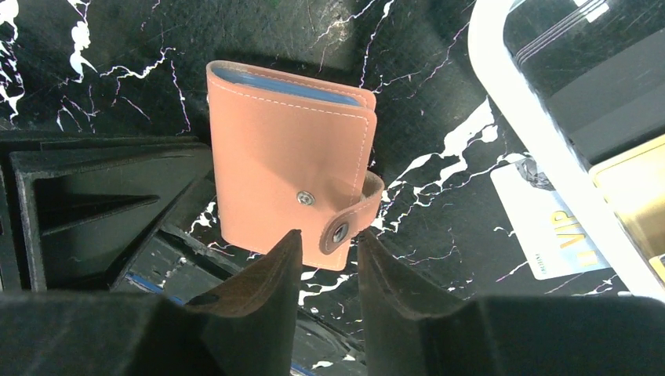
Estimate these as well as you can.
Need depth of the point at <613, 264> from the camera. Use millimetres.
127
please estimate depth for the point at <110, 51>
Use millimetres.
160
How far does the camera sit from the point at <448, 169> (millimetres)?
164
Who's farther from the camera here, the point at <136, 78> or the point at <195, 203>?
point at <195, 203>
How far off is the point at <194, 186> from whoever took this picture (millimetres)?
171
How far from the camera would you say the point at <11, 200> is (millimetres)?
106
